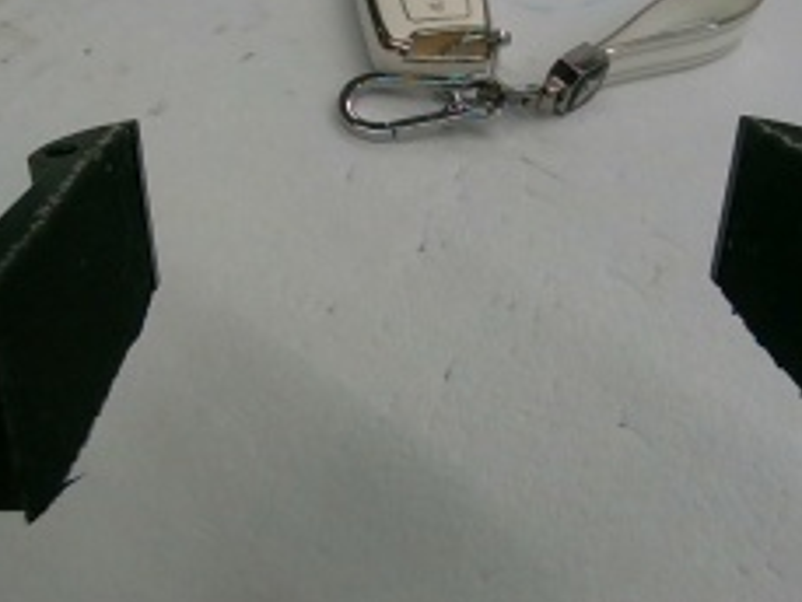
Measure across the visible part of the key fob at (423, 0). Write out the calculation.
Actual size ≈ 3.8 cm
Endpoints: (358, 0), (485, 0)
Size in the image = 485 - 358 = 127 px
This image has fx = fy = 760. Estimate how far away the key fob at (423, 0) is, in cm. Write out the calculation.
Depth = focal length · actual size / size in the image = 760 · 3.8 / 127 = 22.7 cm
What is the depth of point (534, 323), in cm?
17.1
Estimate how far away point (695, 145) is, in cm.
21.5
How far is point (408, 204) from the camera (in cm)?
19.0
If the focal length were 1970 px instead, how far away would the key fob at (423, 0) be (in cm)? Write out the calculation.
Depth = focal length · actual size / size in the image = 1970 · 3.8 / 127 = 58.9 cm
